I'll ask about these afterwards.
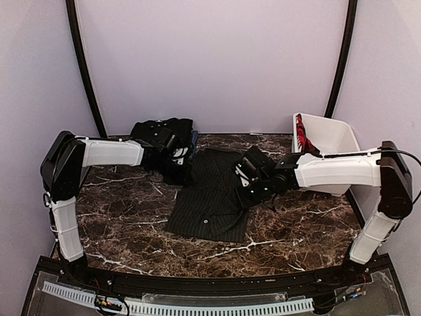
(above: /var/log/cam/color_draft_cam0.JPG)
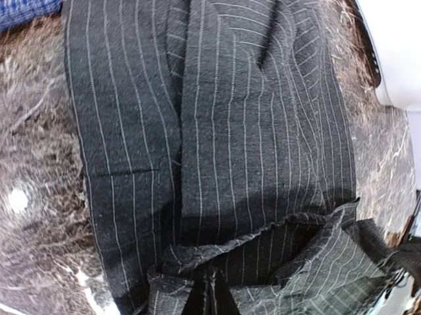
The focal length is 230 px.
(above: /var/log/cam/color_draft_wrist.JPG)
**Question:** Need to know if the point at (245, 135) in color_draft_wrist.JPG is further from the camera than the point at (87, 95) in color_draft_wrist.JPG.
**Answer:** Yes.

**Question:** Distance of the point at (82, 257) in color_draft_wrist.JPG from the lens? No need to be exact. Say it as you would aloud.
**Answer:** Twelve centimetres.

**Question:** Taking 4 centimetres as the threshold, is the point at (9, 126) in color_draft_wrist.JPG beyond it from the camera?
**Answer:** Yes.

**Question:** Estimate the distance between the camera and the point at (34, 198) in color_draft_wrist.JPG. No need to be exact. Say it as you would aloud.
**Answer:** Ten centimetres.

